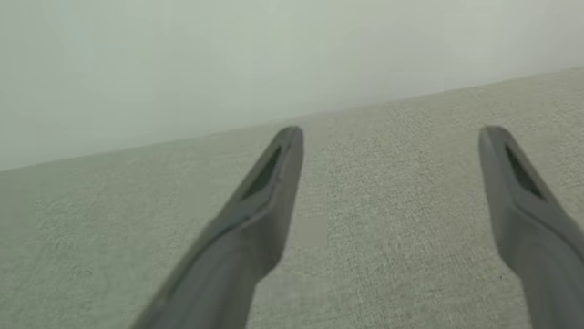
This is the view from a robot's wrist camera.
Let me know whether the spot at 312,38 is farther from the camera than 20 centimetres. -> Yes
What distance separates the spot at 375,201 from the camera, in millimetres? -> Around 249 millimetres.
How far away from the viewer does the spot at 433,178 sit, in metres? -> It's 0.26 metres away.
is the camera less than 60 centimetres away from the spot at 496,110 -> Yes
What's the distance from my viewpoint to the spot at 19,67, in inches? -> About 19 inches.
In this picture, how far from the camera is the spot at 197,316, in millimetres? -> The spot at 197,316 sits about 71 millimetres away.
